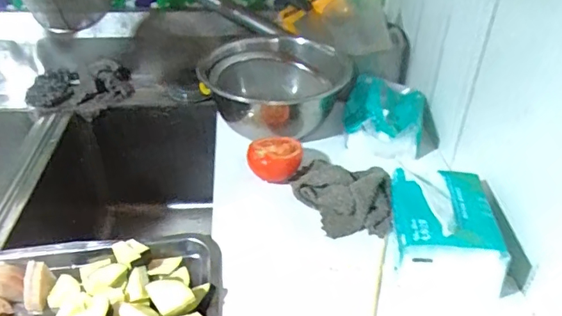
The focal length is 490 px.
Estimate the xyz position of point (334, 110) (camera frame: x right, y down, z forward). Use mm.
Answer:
(76, -68, 698)

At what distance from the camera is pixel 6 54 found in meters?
0.86

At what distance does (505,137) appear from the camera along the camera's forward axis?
0.60 m

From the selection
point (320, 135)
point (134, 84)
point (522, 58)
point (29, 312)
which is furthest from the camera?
point (134, 84)

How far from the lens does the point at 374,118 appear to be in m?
0.66

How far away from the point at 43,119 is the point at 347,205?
0.52 m

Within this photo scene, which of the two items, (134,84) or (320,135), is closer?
(320,135)

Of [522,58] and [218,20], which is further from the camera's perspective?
[218,20]

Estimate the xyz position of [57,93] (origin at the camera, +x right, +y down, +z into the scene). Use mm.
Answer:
(-365, -106, 803)

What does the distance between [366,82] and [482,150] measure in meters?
0.18

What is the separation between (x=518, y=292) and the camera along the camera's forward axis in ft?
1.56

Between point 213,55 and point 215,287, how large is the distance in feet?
1.18

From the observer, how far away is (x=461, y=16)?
58.9cm

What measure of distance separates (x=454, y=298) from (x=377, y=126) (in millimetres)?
257

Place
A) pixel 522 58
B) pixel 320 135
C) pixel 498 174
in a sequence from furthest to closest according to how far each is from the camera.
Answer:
pixel 320 135 → pixel 498 174 → pixel 522 58

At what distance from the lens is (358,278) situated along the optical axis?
1.585ft

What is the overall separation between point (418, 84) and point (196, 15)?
0.38m

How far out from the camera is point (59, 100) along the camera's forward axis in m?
0.81

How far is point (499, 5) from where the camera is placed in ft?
1.63

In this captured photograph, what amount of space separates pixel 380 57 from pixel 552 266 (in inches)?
14.68

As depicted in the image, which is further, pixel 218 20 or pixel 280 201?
pixel 218 20

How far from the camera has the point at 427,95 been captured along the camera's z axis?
0.69 meters

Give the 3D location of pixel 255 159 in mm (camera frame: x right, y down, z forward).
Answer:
(-31, 2, 590)
